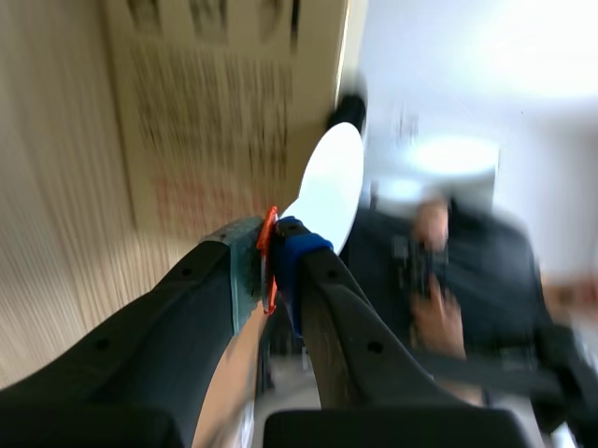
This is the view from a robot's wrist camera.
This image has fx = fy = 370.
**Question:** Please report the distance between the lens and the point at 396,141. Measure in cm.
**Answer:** Roughly 277.5 cm from the viewpoint.

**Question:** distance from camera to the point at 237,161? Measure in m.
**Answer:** 0.178 m from the camera.

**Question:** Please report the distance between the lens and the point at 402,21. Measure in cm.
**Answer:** 181.3 cm or so.

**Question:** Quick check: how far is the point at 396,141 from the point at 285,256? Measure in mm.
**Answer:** About 2834 mm apart.

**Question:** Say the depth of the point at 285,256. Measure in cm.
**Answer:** 10.0 cm, roughly.

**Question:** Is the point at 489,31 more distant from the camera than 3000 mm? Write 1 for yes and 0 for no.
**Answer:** 0

